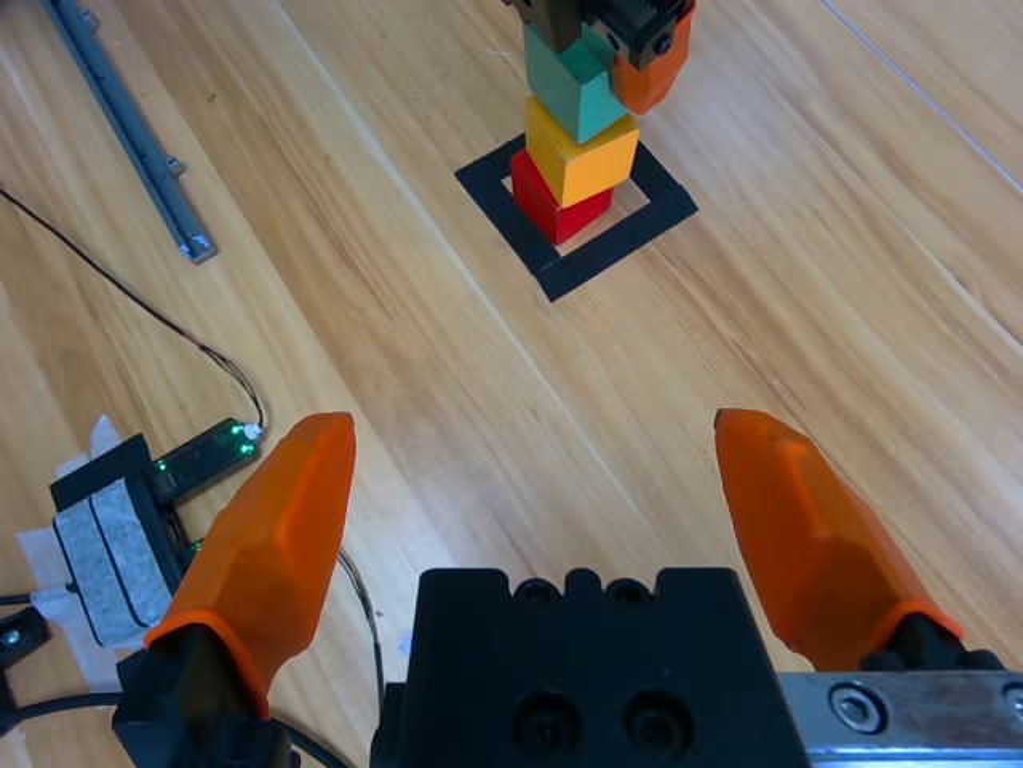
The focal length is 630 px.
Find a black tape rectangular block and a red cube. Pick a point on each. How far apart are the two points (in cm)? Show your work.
Black tape rectangular block: at (600, 255), depth: about 35.4 cm
Red cube: at (553, 208), depth: about 32.3 cm
Gap across the image: about 3.3 cm
Depth gap = 35.4 - 32.3 = 3.1 cm
Distance = sqrt(gap across the image^2 + depth gap^2) = sqrt(3.3^2 + 3.1^2) = 4.5 cm
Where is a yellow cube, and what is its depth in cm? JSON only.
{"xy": [582, 152], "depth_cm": 28.0}
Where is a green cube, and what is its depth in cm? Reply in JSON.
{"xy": [576, 80], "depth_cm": 23.6}
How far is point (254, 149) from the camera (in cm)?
38.3
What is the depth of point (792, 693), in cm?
7.3
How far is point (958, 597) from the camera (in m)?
0.300
